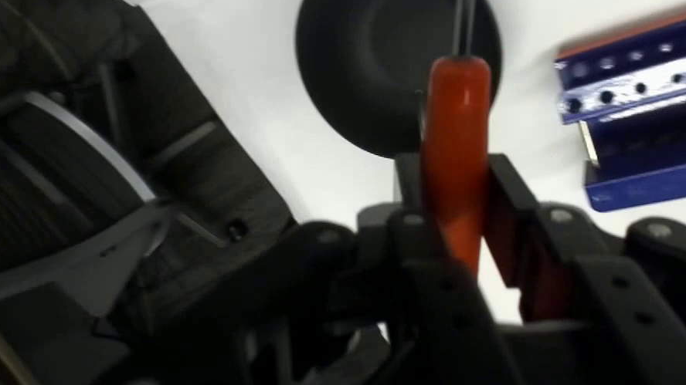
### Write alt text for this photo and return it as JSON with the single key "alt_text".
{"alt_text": "A gripper holds a tool by its handle above a white surface with a dark round dish and a boxy item with holes."}

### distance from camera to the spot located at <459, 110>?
0.15 metres, roughly.

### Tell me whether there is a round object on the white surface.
Yes, there is a round object on the white surface.

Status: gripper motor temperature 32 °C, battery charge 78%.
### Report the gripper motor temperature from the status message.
32 °C

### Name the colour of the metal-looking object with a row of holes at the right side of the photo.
Blue and silver

